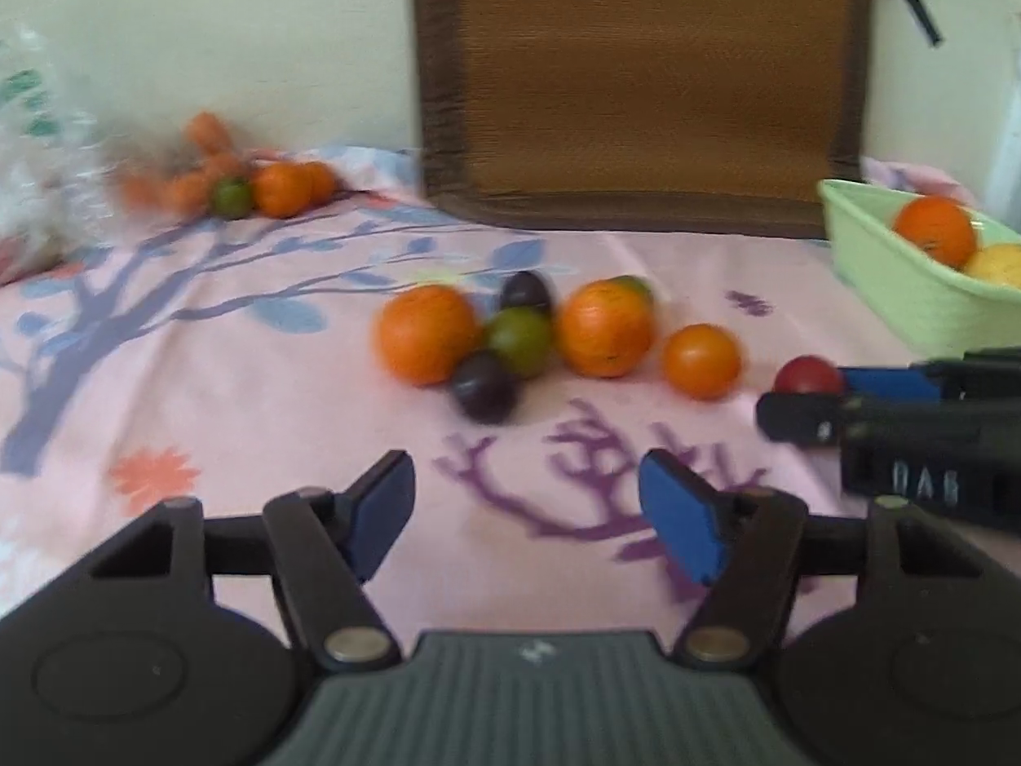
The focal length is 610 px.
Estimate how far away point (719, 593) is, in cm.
6.9
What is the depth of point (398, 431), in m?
0.206
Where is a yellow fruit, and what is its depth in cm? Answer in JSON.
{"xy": [1004, 263], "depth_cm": 28.2}
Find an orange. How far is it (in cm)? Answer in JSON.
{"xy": [429, 329], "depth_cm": 21.6}
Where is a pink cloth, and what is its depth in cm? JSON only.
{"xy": [206, 362], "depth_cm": 22.4}
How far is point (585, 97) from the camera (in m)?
0.439
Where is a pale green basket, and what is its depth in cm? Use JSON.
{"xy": [940, 310], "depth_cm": 26.2}
